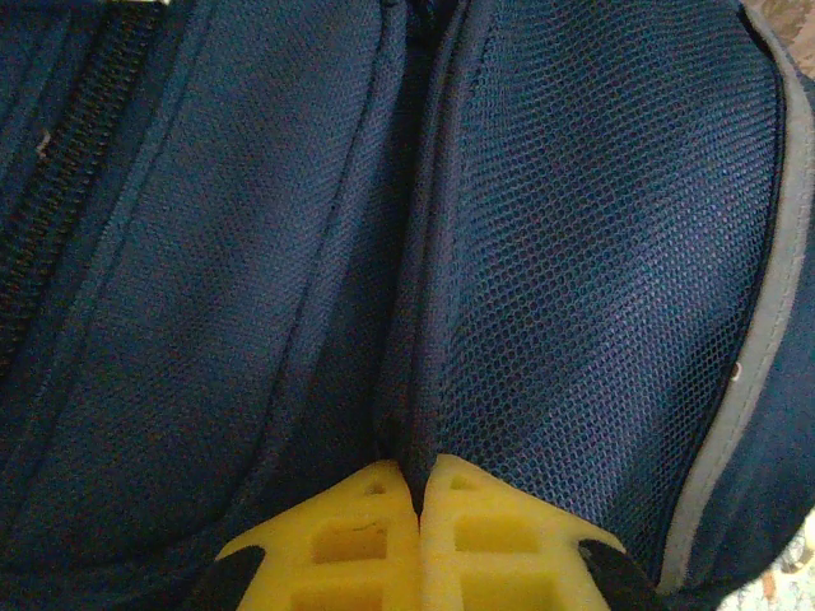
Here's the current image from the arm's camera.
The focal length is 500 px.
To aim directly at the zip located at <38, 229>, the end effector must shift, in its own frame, up.
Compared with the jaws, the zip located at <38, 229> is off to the left.
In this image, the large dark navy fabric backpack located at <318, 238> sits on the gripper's left.
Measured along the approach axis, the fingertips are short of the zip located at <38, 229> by 7 mm.
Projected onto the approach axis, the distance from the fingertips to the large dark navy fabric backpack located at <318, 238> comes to 18 mm.
